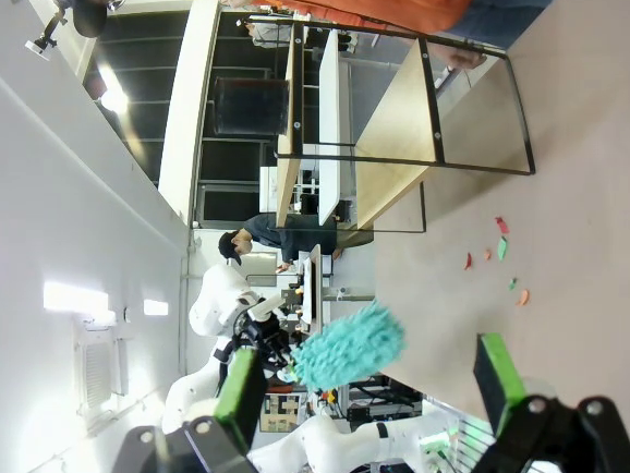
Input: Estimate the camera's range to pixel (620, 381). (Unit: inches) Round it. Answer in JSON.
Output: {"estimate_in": 12}
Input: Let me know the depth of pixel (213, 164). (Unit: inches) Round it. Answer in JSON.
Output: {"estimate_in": 233}
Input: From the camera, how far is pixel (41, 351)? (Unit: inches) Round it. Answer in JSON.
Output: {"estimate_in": 87}
